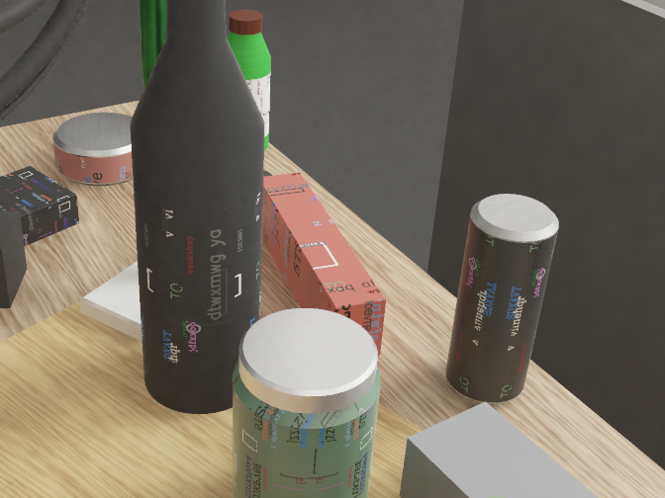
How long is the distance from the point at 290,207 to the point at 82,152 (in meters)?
0.209

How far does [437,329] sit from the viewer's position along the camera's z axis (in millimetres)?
721

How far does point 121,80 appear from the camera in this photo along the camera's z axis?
261.3 centimetres

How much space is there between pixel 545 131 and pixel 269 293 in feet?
1.727

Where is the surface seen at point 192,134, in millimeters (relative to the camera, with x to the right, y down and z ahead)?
(-75, -61, 527)

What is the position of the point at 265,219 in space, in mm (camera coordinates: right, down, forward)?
(-53, -23, 789)

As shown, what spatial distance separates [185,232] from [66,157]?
34.1 centimetres

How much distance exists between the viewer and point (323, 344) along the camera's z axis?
0.505 m

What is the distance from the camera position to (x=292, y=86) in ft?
8.673

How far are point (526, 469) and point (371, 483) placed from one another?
0.097 meters

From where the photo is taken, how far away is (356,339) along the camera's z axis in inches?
20.09

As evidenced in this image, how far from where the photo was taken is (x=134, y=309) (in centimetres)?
69.4

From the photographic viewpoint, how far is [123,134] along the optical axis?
0.875 metres

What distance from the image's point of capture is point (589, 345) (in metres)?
1.178

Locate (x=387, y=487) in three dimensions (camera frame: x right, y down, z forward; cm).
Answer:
(3.2, 14.1, 58.7)

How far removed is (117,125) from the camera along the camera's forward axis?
0.889 metres

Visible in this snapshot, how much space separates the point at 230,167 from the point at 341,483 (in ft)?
0.586
